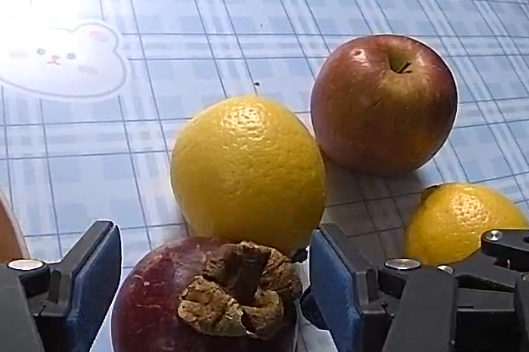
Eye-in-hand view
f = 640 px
Operator: Tell me how wide the red apple at (x=382, y=99) is. Say it as you would aloud.
Robot: Sixty-three millimetres
Operator: distance from camera to the red apple at (x=382, y=99)? Say it as you would aloud.
Robot: Two hundred fifty-three millimetres
